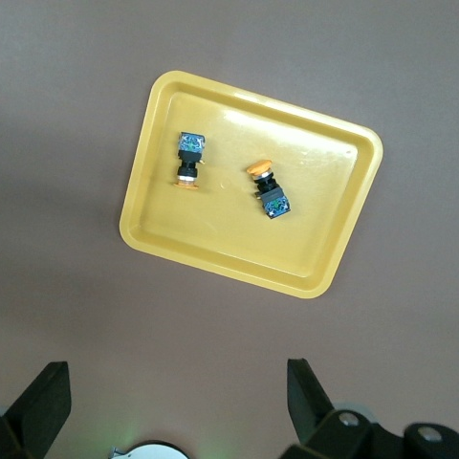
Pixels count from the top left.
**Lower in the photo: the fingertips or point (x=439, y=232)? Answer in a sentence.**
The fingertips are lower in the photo.

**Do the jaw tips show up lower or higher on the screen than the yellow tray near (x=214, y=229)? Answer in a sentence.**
In the photo, the jaw tips appear lower than the yellow tray near (x=214, y=229).

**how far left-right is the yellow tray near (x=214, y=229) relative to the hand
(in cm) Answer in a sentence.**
The side offset from the fingertips to the yellow tray near (x=214, y=229) works out to 3.3 centimeters to the right.

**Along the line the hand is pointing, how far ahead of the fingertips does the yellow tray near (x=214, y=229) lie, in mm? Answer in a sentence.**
The remaining forward travel before the fingers are even with the yellow tray near (x=214, y=229) is 418 millimeters.

